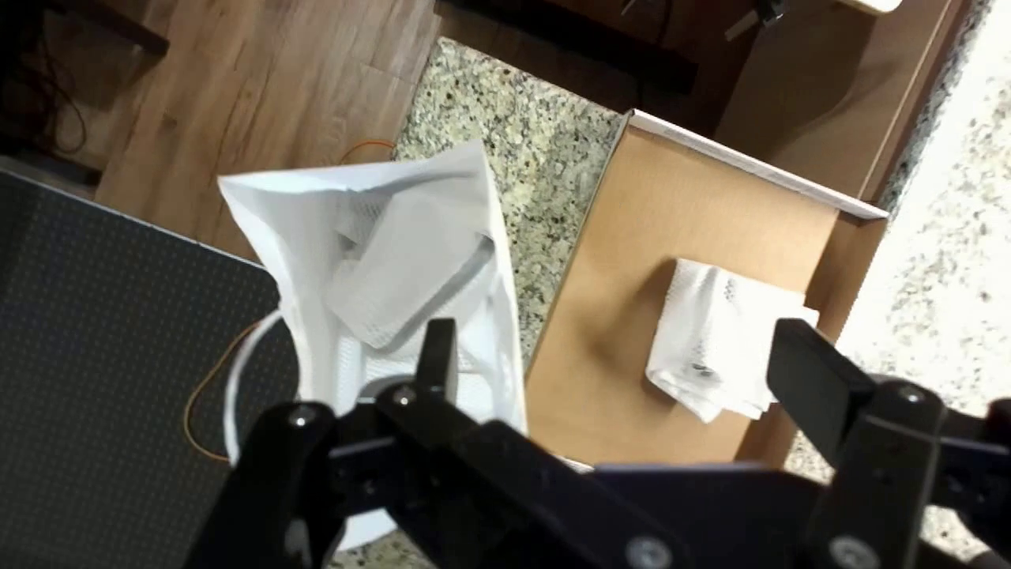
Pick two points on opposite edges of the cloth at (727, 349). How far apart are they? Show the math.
Real size ≈ 16.7 cm
Edge pixels: (704, 423), (750, 279)
Apparent size = √((750 − 704)² + (423 − 279)²) = 151 px
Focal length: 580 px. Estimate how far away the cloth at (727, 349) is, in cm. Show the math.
Depth = focal length × real size / apparent size = 580 × 16.7 / 151 = 64.1 cm
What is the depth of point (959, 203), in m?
0.699
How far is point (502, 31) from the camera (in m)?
1.427
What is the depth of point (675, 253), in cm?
67.3
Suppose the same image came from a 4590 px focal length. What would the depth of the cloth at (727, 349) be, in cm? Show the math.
Depth = focal length × real size / apparent size = 4590 × 16.7 / 151 = 507.6 cm
